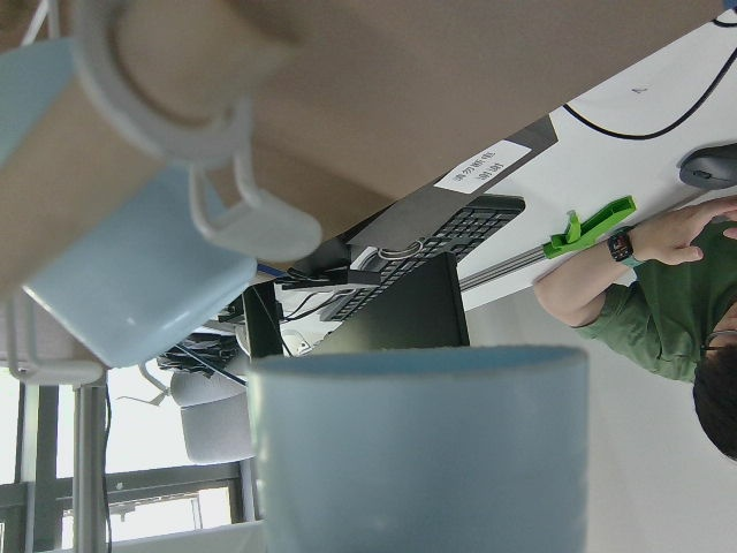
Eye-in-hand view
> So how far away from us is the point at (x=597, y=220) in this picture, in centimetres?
About 80.3 centimetres
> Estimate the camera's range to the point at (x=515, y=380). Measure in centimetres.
About 16.3 centimetres
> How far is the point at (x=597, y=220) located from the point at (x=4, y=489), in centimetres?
About 200.7 centimetres
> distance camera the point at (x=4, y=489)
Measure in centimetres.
About 177.0 centimetres
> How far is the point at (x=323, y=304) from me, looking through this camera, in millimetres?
About 931 millimetres
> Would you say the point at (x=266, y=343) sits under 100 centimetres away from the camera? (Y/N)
Y
